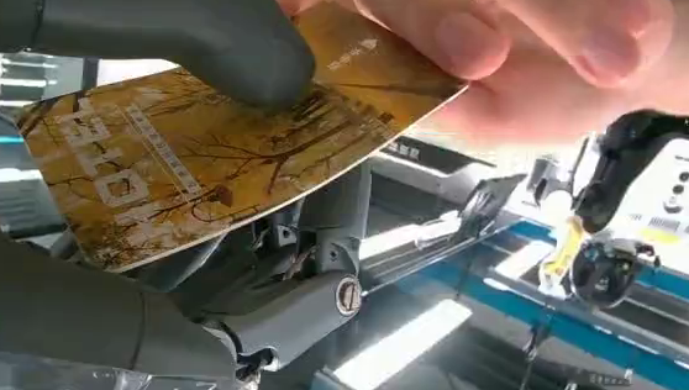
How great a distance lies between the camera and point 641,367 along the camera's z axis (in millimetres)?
3582

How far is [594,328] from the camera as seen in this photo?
12.043 ft

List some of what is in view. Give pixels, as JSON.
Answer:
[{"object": "gold card", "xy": [208, 142]}]

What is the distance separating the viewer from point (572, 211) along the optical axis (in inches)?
68.92

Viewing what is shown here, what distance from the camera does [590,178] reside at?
177.1cm
